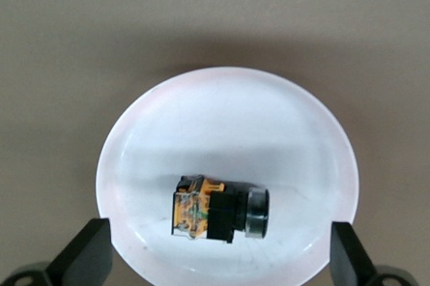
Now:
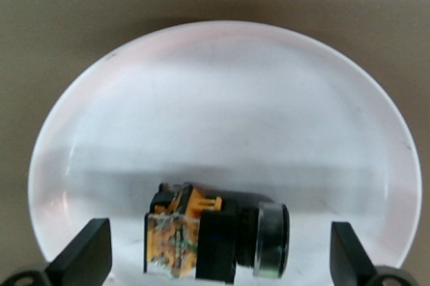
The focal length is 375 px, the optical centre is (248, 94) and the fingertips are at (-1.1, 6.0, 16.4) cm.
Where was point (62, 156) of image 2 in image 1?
[117, 155]
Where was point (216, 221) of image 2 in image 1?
[220, 198]
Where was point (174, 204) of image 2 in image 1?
[192, 187]
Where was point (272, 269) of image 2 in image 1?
[258, 231]
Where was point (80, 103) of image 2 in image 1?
[130, 121]
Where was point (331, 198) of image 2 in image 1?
[299, 185]
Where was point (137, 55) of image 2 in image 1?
[170, 89]
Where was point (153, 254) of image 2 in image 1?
[178, 221]
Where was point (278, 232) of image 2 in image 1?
[262, 206]
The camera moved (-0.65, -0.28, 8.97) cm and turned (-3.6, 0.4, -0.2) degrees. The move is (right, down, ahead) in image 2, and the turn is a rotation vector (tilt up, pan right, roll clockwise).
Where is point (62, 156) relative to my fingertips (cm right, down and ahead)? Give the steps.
Same point in image 1: (117, 155)
Lens distortion: small
Corrected for the turn = (117, 155) rotated by (3.6, -0.4, 0.2) degrees = (115, 131)
Parallax in x = 115 - 62 = 53 px
Pixels from centre = 115 - 248 = -133 px
Depth = (focal length · move right - pixels from centre · move ahead) / parallax = (375 · (-0.65) - (-133) · 8.97) / 53 = (-243.75 - (-1193.01)) / 53 = 949.26 / 53 = 17.9 cm
Right of the camera = (x - centre x) · depth / focal length = (62 - 248) · 17.9 / 375 = -8.9 cm
Down from the camera = (y - centre y) · depth / focal length = (156 - 94) · 17.9 / 375 = 3.0 cm
From the fingertips = (right, down, depth) - fingertips = (-8.9, 3.0, 17.9) - (-1.1, 6.0, 16.4) = (-7.8, -3.0, 1.5) cm
Between the fingers? no
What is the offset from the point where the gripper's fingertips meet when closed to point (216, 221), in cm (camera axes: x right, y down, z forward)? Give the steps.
Same point in image 1: (220, 198)
Lens distortion: small
Corrected for the turn = (220, 198) rotated by (3.6, -0.4, 0.2) degrees = (217, 173)
Parallax in y = 173 - 221 = -48 px
Pixels from centre = 173 - 94 = 79 px
Depth = (focal length · move down - pixels from centre · move ahead) / parallax = (375 · (-0.28) - 79 · 8.97) / (-48) = (-105 - 708.63) / (-48) = -813.63 / (-48) = 17.0 cm
Right of the camera = (x - centre x) · depth / focal length = (216 - 248) · 17.0 / 375 = -1.5 cm
Down from the camera = (y - centre y) · depth / focal length = (221 - 94) · 17.0 / 375 = 5.8 cm
From the fingertips = (right, down, depth) - fingertips = (-1.5, 5.8, 17.0) - (-1.1, 6.0, 16.4) = (-0.4, -0.2, 0.6) cm
Between the fingers? maybe
